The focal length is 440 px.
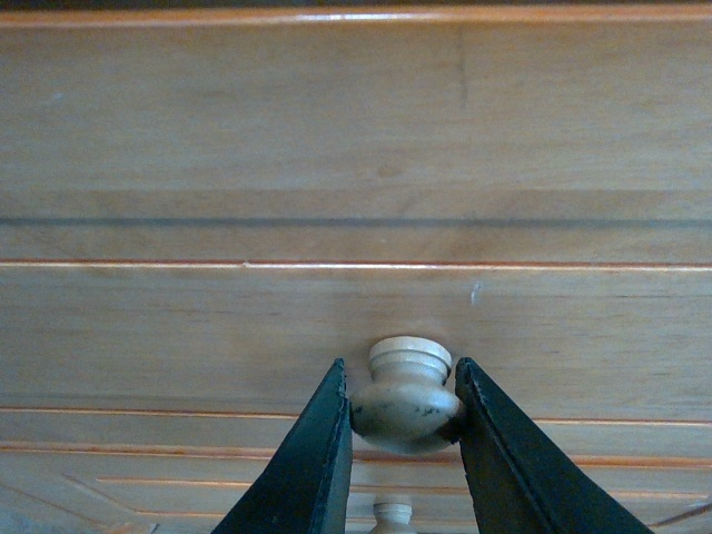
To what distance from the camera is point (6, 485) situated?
0.211m

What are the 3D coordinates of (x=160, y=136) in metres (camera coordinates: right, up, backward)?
(-0.026, 0.018, -0.058)

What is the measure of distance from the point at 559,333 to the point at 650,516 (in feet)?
0.654

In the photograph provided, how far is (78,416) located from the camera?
13.7cm

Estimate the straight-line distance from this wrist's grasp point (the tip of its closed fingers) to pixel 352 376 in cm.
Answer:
1.2

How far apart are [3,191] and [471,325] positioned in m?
0.083

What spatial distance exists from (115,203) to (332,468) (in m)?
0.054

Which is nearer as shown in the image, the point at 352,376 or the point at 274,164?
the point at 274,164

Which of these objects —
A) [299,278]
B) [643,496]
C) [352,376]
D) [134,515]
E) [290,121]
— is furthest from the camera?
[134,515]

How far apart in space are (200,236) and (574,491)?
0.222ft

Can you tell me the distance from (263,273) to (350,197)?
2.4 centimetres

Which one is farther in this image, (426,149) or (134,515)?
(134,515)

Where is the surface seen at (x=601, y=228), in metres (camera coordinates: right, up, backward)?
(0.037, 0.007, -0.067)

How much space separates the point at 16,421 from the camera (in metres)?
0.143

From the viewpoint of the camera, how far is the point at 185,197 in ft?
0.217

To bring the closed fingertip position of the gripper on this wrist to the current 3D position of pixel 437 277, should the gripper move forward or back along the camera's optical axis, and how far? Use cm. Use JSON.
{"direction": "back", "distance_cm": 2.3}

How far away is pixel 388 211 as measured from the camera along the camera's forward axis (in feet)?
0.219

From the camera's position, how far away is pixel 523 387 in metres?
0.109

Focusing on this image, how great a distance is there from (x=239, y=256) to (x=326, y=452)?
35 millimetres

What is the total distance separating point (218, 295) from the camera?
0.275 ft

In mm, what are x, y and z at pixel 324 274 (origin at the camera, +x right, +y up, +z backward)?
(-6, 0, -78)

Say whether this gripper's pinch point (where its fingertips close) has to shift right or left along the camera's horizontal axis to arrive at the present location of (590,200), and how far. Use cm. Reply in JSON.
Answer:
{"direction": "right", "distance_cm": 2.5}

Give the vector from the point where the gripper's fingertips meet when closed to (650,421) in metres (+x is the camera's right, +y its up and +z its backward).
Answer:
(0.076, -0.020, -0.024)

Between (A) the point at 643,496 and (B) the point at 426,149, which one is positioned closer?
(B) the point at 426,149

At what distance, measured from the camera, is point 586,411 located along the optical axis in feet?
0.392

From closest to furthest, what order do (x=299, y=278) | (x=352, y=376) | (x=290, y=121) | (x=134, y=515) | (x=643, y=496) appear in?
(x=290, y=121) → (x=299, y=278) → (x=352, y=376) → (x=643, y=496) → (x=134, y=515)

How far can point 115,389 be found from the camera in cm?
11.9
